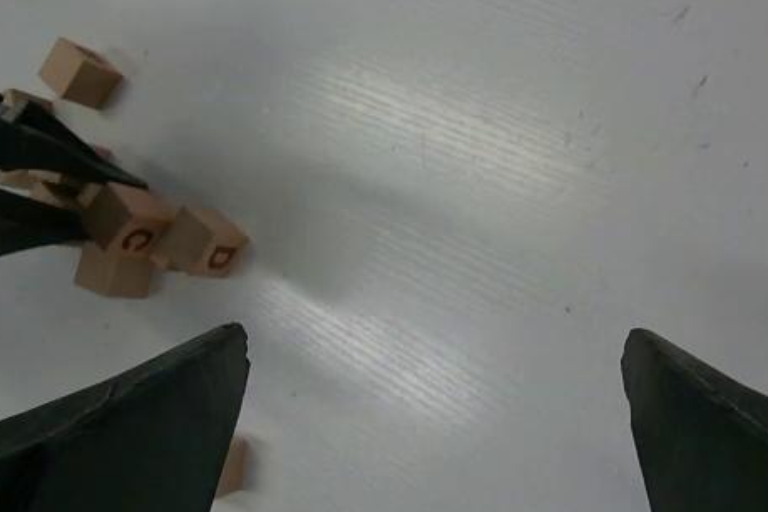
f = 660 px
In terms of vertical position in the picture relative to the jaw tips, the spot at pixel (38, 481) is further down.
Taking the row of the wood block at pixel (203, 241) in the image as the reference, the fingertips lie below it.
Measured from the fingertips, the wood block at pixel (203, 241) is 259 mm away.
